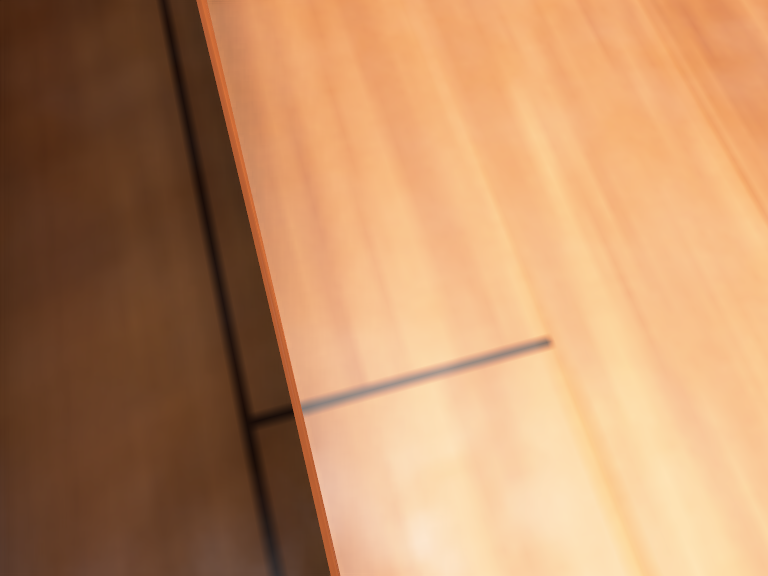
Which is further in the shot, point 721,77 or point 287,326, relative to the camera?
point 721,77

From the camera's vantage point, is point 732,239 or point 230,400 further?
point 732,239

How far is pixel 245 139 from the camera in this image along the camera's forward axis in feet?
0.741

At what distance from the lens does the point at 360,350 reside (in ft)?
0.653

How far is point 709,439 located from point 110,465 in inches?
8.49

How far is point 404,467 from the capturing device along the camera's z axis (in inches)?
7.32

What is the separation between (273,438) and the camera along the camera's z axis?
0.184 meters

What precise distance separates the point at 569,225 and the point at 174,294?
16.4cm

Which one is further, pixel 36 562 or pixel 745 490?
pixel 745 490

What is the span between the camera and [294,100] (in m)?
0.236

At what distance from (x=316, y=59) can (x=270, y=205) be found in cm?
7.9

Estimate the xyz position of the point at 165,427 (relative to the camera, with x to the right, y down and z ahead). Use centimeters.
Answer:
(-7.5, 4.8, 18.2)

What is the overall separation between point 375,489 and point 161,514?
0.070m

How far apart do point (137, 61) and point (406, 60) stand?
0.396ft

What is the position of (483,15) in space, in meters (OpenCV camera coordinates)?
(0.050, -0.137, 0.266)

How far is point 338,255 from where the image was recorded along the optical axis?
0.212 m

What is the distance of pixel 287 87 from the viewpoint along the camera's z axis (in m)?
0.238

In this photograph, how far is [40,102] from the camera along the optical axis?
0.221 meters

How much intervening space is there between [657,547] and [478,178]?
0.156m

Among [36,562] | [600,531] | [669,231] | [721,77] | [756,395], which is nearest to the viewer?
[36,562]

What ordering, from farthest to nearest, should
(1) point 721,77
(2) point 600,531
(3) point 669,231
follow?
(1) point 721,77, (3) point 669,231, (2) point 600,531

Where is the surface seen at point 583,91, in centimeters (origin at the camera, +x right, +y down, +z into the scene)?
(9.6, -9.5, 25.6)

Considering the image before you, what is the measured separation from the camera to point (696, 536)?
0.189 m
